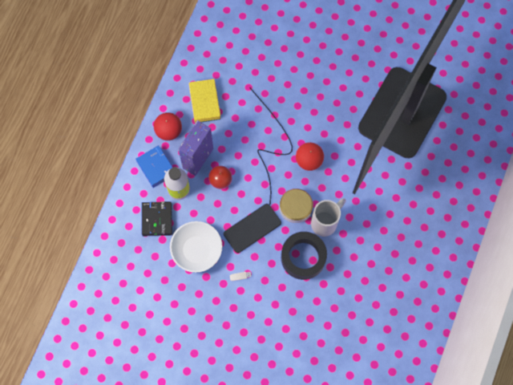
Q1. Distance of the bowl at (195, 246) from the lens in feet?
A1. Maybe 8.0 ft.

Q2. How far from the bowl at (195, 246) is the box at (156, 218) in feet?
A2. Straight line: 0.4 ft.

Q3. Tell me the distance between pixel (482, 263) and the phone at (252, 228). [feet]
A3. The distance is about 1.9 ft.

Q4. Checking: how far is the phone at (252, 228) from my camera right now in feet?
A4. Approximately 8.0 ft.

Q5. Roughly how much farther back than pixel (393, 93) is pixel (103, 186) in feet?
A5. About 2.1 ft further away.

Q6. distance camera pixel (144, 95)
[feet]
A6. That's 10.8 ft.

Q7. What's the camera's distance to pixel (482, 263) in feet?
A7. I'd estimate 7.6 ft.

